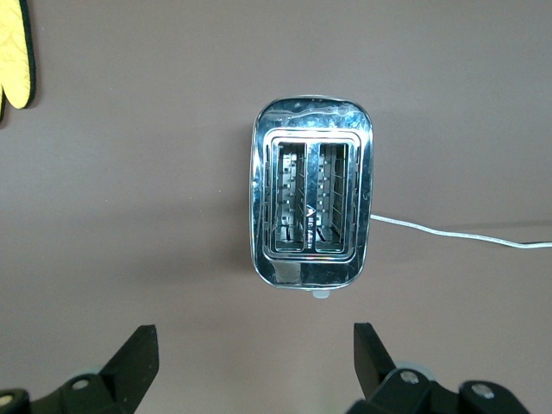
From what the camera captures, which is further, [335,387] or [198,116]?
[335,387]

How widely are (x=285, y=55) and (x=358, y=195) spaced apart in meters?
0.297

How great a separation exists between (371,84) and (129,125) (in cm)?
42.8

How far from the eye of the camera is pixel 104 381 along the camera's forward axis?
0.373 ft

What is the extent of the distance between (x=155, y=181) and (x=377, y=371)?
559 millimetres

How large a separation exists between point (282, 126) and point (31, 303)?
0.603 metres

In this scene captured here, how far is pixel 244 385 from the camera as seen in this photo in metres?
0.660

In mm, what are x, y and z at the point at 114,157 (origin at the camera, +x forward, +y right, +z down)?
(595, -294, -91)

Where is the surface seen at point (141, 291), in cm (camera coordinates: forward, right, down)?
(63.2, -26.1, 15.7)

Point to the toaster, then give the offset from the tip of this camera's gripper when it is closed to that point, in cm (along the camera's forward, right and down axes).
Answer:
[311,203], offset (25.8, 5.3, -6.5)

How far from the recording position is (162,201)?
60.7 centimetres

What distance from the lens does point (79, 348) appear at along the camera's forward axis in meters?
0.650

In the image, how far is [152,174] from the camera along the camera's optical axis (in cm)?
59.9

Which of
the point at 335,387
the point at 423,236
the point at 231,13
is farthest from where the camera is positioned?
the point at 335,387

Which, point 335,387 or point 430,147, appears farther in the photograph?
point 335,387

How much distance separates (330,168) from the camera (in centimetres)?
49.4

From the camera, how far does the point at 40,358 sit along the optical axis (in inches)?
25.74

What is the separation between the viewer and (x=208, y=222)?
2.007ft
